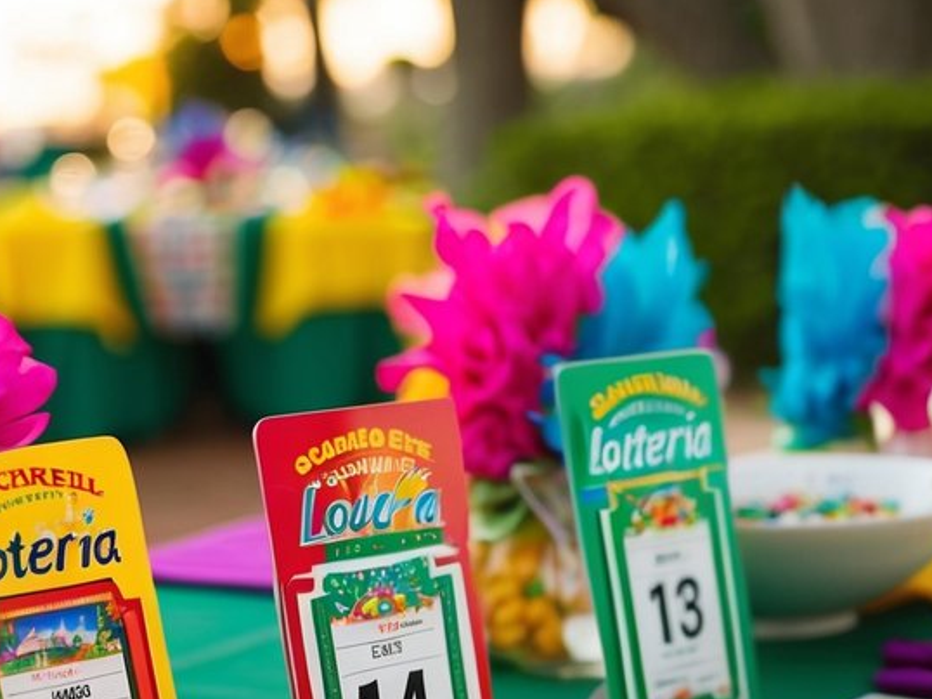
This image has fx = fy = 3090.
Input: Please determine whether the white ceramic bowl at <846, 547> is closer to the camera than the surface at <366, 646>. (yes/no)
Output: No.
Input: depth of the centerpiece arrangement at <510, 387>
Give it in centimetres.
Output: 132.1
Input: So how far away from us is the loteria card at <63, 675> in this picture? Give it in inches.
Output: 41.4
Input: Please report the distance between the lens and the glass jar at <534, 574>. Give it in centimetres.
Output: 134.0
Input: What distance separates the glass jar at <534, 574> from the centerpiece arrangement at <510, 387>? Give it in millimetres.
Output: 84
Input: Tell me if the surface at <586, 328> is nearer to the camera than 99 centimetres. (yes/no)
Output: No.
